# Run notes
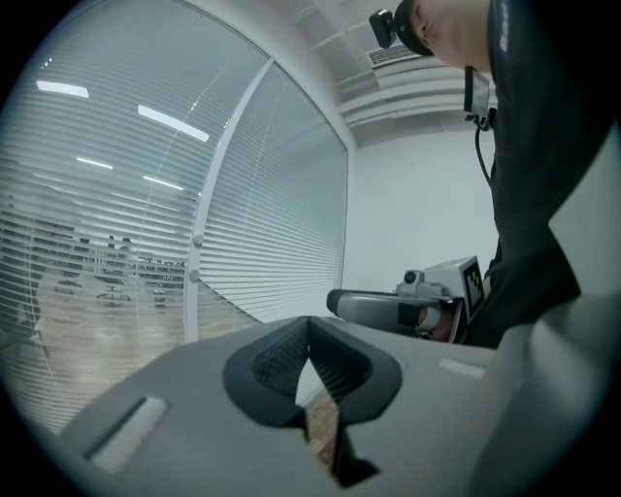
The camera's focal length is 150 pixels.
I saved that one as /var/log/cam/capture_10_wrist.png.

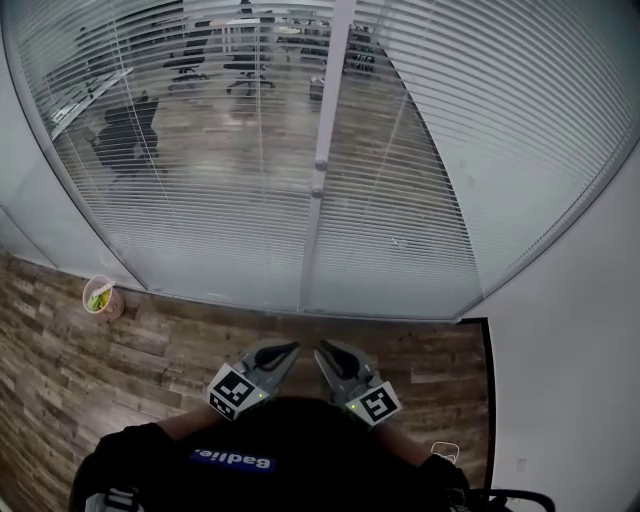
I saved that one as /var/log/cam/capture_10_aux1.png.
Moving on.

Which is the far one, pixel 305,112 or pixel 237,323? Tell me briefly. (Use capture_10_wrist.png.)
Pixel 305,112, it's more distant.
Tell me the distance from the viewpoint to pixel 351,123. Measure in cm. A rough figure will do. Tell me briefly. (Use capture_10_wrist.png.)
Close to 104 cm.
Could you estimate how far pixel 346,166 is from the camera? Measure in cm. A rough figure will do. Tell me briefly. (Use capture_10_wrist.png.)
104 cm or so.
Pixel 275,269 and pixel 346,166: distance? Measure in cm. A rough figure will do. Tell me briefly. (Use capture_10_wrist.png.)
I'd say 97 cm.
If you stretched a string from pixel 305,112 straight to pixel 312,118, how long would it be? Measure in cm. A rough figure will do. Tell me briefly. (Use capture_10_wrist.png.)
~7 cm
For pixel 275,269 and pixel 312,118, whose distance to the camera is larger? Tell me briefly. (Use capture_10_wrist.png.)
It's pixel 312,118.
